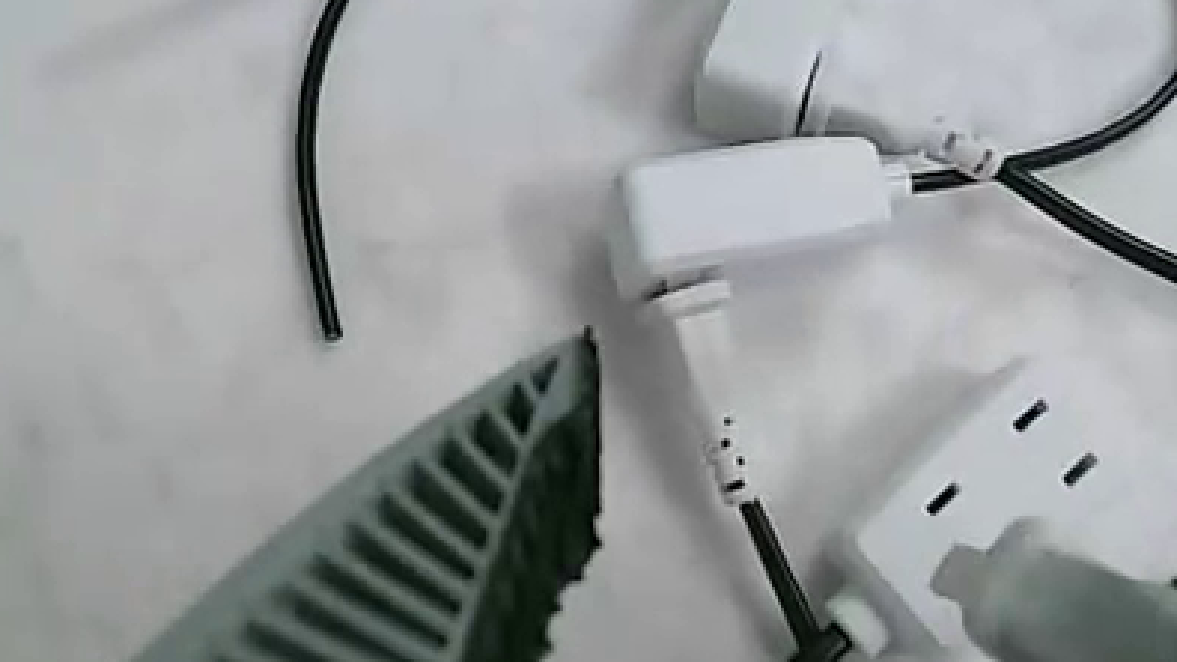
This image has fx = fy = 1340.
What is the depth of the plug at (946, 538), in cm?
22.8
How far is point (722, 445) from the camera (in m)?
0.235
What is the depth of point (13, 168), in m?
0.263
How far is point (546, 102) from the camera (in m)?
0.272
